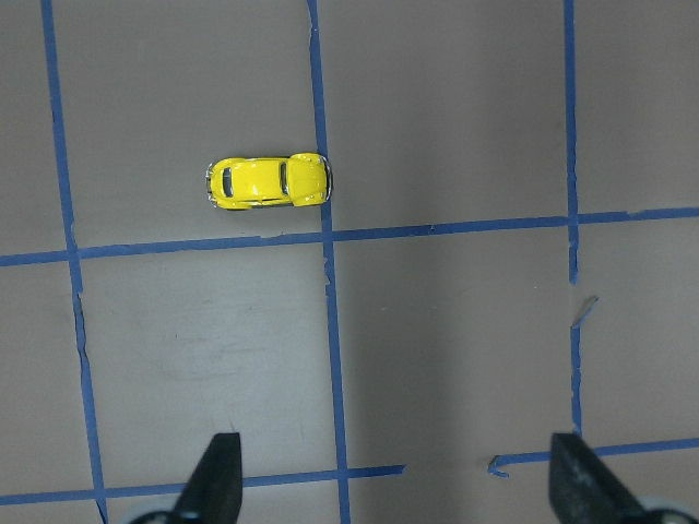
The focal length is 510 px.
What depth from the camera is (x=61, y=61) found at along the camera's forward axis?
1.503ft

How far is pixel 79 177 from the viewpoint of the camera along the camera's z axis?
468 millimetres

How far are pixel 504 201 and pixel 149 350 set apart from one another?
1.216ft

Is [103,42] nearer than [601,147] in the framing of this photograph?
Yes

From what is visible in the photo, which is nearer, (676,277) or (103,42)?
(103,42)

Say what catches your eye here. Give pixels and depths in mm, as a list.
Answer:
- car [270, 181]: 443 mm

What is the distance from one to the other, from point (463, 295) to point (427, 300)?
36 millimetres

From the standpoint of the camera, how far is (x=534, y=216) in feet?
1.615

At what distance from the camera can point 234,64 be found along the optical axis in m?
0.467

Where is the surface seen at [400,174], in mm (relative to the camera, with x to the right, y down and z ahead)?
(46, -86, 483)

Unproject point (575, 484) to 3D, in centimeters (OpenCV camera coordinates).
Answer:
(5.7, 5.6, 12.8)

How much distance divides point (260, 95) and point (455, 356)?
0.313 meters

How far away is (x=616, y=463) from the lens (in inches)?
20.46

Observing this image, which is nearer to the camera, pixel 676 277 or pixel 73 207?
pixel 73 207

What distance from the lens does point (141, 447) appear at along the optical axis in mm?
494

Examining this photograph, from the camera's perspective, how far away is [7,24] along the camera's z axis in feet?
1.485

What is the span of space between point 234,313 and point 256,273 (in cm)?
4.4

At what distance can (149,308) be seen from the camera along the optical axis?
48.3cm
